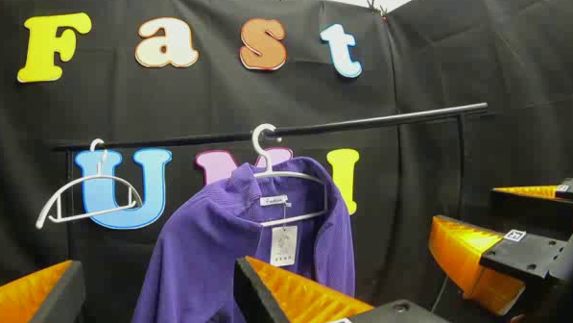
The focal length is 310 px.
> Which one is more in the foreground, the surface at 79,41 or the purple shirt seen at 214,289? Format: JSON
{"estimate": "purple shirt seen at 214,289"}
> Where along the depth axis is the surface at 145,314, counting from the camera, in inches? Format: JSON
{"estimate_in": 16.9}
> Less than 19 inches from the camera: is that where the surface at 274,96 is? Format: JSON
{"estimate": false}
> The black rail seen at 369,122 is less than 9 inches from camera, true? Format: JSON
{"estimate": false}
